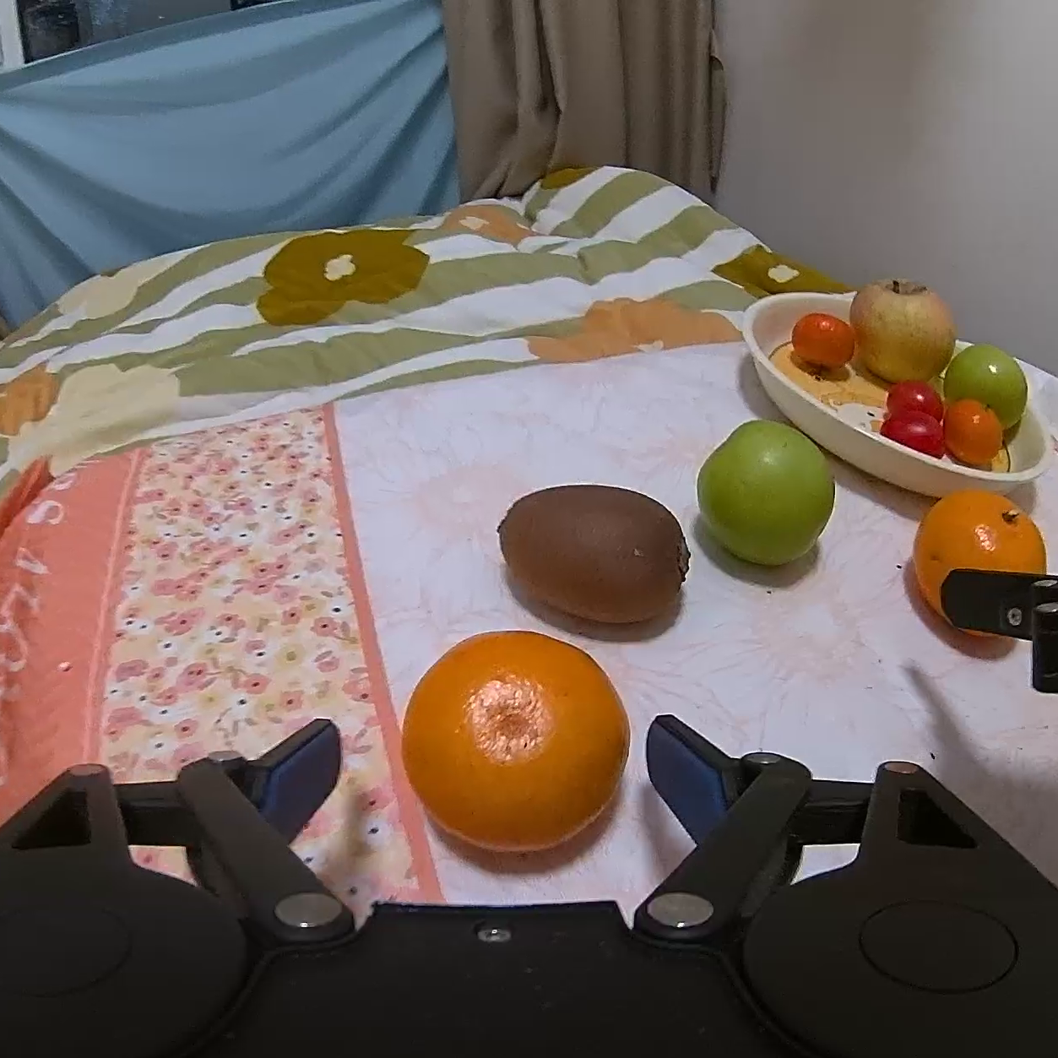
Prompt: Sharing only one half of the picture, left or right, which half would mostly show the bowl at (x=770, y=322)?
Options: left | right
Response: right

Prompt: Which half of the photo could be discarded by mistake without losing the green apple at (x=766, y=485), left or right?
Options: left | right
Response: left

Prompt: Numbering them 1 and 2 from the right in this photo, which gets number 1, the orange at (x=517, y=725) or the green apple?
Options: the green apple | the orange
Response: the green apple

Prompt: Moving the bowl at (x=770, y=322) away from the photo's centre by pulling: which side is the puller on, left or right?
Options: right | left
Response: right

